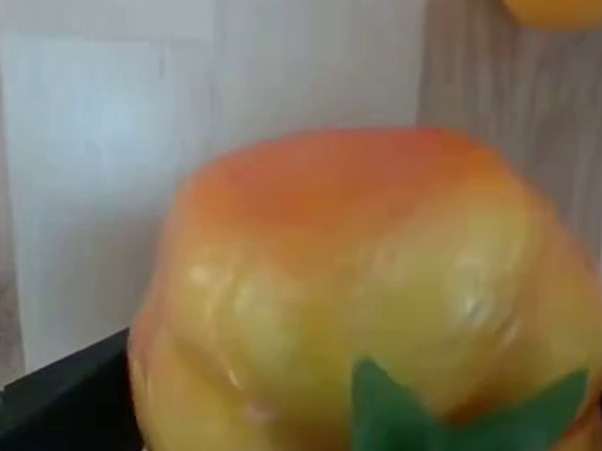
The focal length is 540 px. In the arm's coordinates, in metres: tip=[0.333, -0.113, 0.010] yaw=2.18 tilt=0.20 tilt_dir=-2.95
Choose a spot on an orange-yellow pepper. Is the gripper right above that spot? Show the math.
Orange-yellow pepper: at (377, 342)
Going straight down, the gripper lands at: (363, 349)
Gap right in the image ~ -0.005 m (measured in the arm's xy plane; from this camera angle, the point appears right of the landing spot)
Gap up in the image ~ 0.016 m
Image right, in the arm's axes = (cos(yaw), sin(yaw)) = (cos(2.18), sin(2.18)) = (-0.572, 0.820)
Image up, in the arm's axes = (-sin(yaw), cos(yaw)) = (-0.820, -0.572)
Move = gap right * image right + gap up * image up = -0.005 * (-0.572, 0.820) + 0.016 * (-0.820, -0.572) = (-0.010, -0.013) m
New position = tip + move = (0.333, -0.113) + (-0.010, -0.013) = (0.323, -0.126) m
Length of the move = sqrt((-0.010)**2 + (-0.013)**2) = 0.016 m
Lined up (within 0.02 m)? 0.016 < 0.02, so yes
